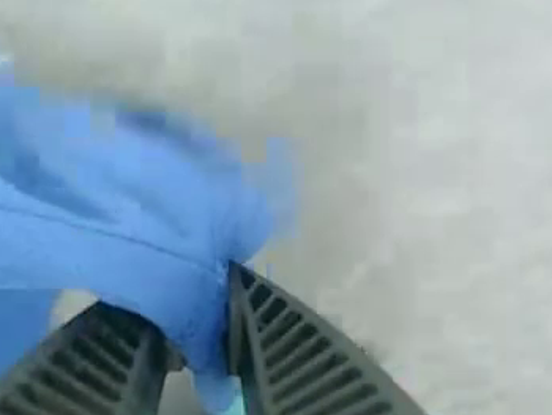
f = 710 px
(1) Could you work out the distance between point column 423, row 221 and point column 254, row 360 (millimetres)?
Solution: 256mm.
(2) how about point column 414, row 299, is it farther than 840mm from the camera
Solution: No.
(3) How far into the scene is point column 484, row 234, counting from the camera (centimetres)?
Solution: 37.3cm.
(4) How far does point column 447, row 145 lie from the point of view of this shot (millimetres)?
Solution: 358mm.
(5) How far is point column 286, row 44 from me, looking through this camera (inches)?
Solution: 12.1in.
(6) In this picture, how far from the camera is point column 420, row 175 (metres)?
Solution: 0.350m.
